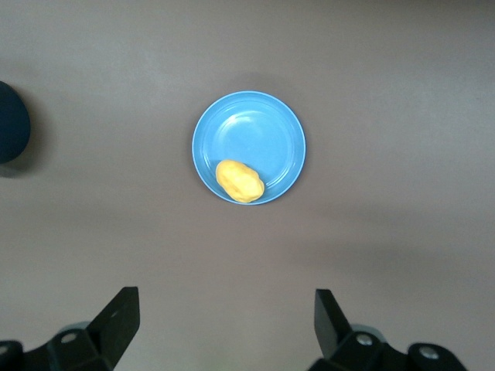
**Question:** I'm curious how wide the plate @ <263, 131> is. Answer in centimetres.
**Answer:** Roughly 19.9 cm

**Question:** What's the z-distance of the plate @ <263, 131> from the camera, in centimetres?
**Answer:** Roughly 53.3 cm

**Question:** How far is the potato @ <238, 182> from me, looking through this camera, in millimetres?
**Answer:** Roughly 505 mm

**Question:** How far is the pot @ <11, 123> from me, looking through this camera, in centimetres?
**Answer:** Roughly 52.0 cm

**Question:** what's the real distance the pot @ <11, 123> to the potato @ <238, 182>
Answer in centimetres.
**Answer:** Roughly 41.2 cm

